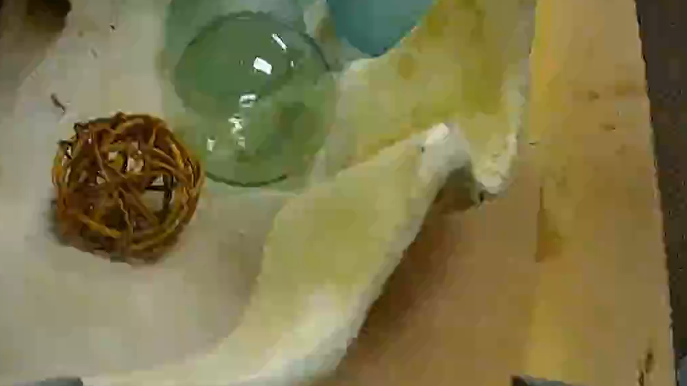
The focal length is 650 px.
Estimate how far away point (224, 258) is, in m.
0.341
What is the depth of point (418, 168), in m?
0.232
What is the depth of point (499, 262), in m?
0.377
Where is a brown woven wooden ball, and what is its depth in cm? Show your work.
Position in the image: (128, 183)
Opposite edges: (54, 186), (201, 186)
Size in pixels = 201 - 54 = 147 px
Physical size ≈ 7.8 cm
Distance from the camera = focal length * physical size / size in pixels = 650 * 7.8 / 147 = 34.5 cm
